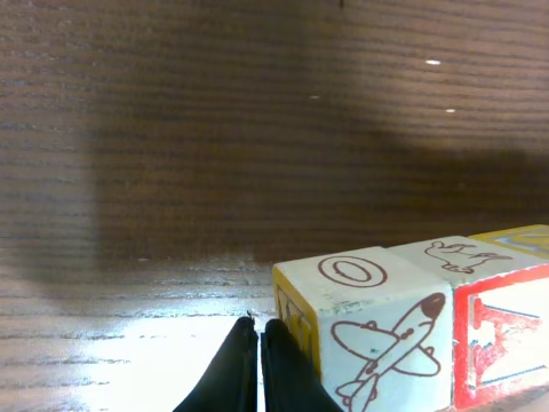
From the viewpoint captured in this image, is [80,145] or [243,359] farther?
[80,145]

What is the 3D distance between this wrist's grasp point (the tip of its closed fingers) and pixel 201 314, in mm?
32

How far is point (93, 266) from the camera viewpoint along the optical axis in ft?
0.361

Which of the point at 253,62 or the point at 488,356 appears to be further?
the point at 253,62

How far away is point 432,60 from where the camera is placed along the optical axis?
128mm

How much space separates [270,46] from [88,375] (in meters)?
0.117

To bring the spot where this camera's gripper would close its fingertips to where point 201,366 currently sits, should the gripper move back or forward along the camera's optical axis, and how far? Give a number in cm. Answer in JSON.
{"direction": "forward", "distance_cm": 2.8}

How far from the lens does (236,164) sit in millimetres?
116

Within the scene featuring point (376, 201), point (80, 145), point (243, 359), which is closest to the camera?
point (243, 359)

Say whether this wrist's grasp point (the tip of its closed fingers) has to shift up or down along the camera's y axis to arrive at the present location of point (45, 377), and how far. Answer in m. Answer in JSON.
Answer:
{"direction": "down", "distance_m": 0.019}

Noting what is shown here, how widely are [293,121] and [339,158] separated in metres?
0.020

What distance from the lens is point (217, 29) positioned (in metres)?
0.109

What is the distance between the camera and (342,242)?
12.9 centimetres

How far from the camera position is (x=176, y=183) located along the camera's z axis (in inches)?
4.44

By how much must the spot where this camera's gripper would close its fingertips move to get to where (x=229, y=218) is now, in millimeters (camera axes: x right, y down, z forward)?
(-10, -30, 23)

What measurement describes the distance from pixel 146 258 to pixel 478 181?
0.395 feet

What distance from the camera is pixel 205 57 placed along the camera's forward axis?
0.110 m

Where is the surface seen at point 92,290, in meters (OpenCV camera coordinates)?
(-0.056, 0.026, 0.111)

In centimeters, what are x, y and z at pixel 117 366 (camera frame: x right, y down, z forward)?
(-5.0, 5.1, 11.6)

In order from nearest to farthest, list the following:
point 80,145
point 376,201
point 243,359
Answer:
1. point 243,359
2. point 80,145
3. point 376,201

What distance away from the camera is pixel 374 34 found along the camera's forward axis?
0.121m

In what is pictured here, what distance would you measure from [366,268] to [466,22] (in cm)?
9.6

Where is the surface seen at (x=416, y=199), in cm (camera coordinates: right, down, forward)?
(5.1, -0.2, 13.4)

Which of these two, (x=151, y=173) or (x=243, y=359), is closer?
(x=243, y=359)

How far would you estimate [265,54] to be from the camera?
4.48 inches

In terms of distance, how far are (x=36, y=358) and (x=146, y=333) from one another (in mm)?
33
